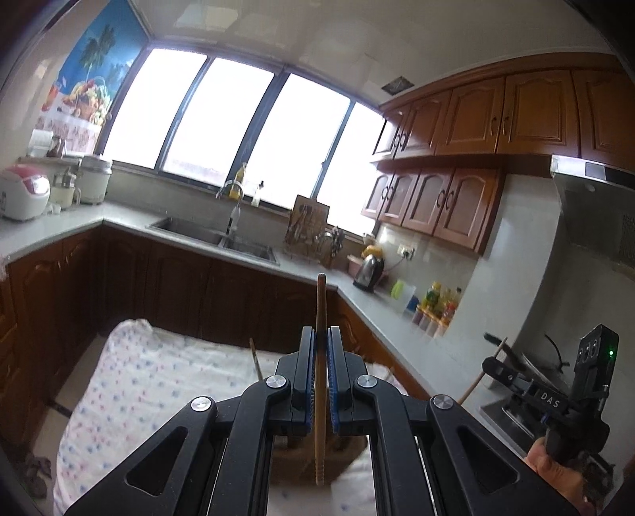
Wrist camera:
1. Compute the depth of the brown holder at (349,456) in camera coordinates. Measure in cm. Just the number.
29.0
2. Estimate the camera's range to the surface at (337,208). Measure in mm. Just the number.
2079
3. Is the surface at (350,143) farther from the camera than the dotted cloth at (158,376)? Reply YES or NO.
YES
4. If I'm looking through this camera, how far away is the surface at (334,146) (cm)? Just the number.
180.1
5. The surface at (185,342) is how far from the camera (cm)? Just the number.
51.6
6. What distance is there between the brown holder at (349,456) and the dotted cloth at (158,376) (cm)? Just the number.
38.2
